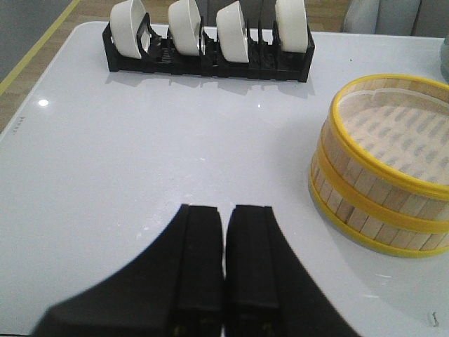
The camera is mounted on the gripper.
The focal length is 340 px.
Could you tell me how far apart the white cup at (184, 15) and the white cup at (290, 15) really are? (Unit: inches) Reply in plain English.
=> My estimate is 7.7 inches.
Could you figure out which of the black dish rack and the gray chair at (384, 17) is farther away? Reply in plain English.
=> The gray chair, it's more distant.
